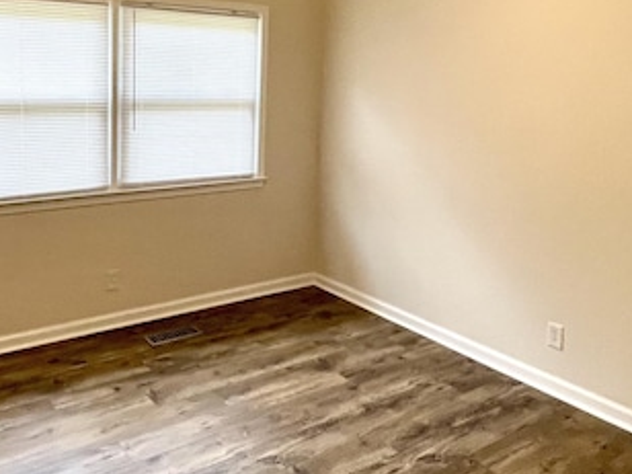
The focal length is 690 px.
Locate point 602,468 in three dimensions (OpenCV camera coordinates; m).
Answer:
(1.15, 0.92, 2.76)

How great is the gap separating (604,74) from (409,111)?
1302 mm

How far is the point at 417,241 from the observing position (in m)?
4.10

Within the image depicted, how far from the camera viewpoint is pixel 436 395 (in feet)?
11.1

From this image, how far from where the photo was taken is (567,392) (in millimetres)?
3322

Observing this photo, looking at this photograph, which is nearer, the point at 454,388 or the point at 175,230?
the point at 454,388

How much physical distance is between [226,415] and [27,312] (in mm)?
1416

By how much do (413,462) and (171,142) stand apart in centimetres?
240

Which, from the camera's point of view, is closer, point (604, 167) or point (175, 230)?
point (604, 167)

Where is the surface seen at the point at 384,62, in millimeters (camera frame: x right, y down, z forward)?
(427, -1073, 4147)

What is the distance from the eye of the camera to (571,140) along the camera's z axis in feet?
10.3

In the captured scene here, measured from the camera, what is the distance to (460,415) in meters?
3.19

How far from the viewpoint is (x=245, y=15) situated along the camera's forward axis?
431cm

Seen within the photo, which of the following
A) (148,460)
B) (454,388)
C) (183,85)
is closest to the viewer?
(148,460)

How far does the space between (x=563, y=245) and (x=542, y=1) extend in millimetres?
1169

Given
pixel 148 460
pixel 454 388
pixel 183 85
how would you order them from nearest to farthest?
1. pixel 148 460
2. pixel 454 388
3. pixel 183 85

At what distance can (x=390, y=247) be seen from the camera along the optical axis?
4.32 metres

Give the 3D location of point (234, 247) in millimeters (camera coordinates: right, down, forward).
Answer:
(-522, 57, 4603)

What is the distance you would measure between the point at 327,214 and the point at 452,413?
1.98m

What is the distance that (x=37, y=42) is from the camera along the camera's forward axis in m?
3.65

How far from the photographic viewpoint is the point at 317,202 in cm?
491

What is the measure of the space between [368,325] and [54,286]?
1815 mm

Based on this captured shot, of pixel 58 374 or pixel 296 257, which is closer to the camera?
pixel 58 374
